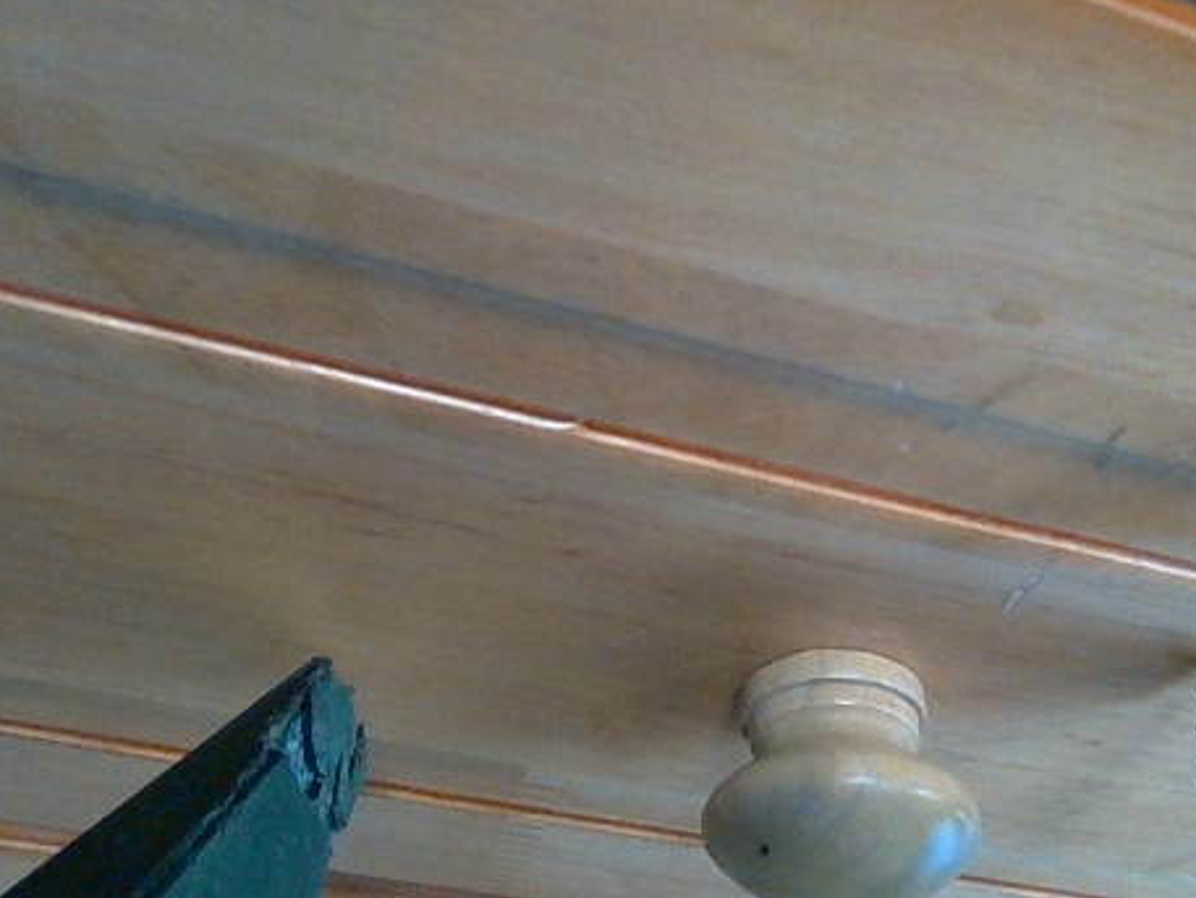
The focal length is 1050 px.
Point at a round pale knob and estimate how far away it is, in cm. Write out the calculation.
Pixel: (838, 791)
Endpoints: (752, 757), (980, 826)
Size in pixels = √((980 − 752)² + (826 − 757)²) = 238 px
True size ≈ 2.1 cm
Distance from the camera = focal length × true size / size in pixels = 1050 × 2.1 / 238 = 9.3 cm
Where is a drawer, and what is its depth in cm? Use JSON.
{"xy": [618, 202], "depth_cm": 6.3}
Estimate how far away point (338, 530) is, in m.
0.088
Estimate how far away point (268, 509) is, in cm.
8.6
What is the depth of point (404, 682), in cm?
10.6
